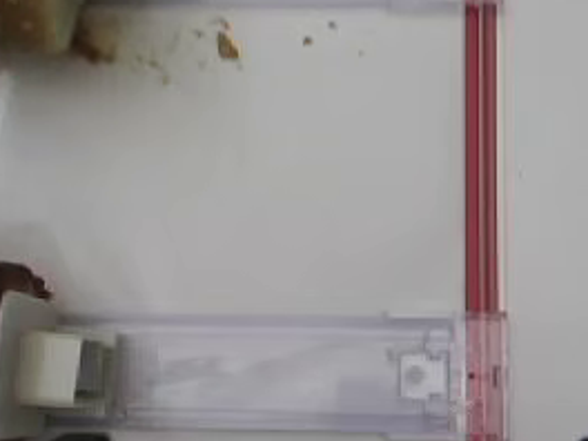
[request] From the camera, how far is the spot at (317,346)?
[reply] 0.327 m, roughly.
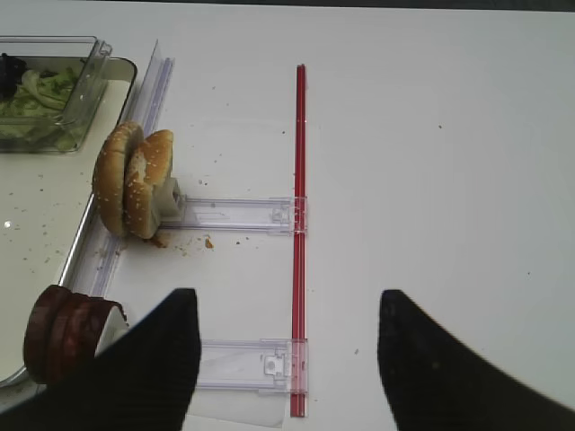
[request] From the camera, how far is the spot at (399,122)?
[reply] 0.487 m, roughly.
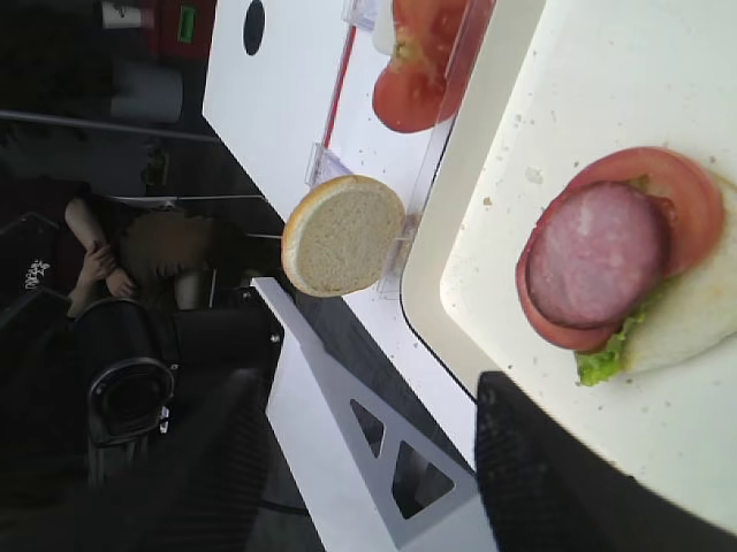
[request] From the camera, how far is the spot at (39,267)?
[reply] 1.881 m, roughly.
